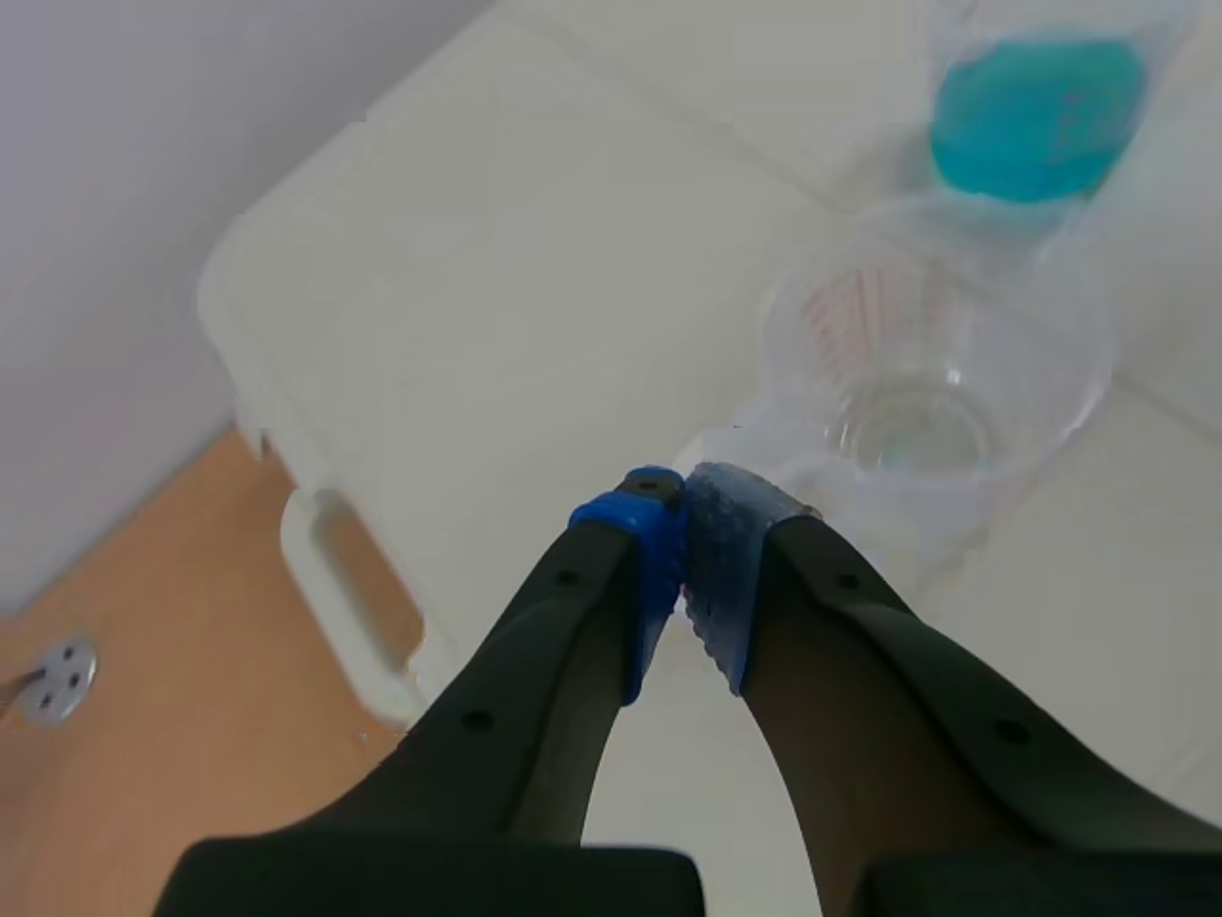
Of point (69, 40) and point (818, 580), point (818, 580) is higher.
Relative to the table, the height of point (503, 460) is 0.0 cm.
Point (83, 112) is 4.3 cm above the table.
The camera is 27.5 cm above the table.
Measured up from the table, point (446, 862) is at 23.0 cm.
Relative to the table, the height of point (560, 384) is 0.0 cm.
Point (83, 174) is 1.5 cm above the table.
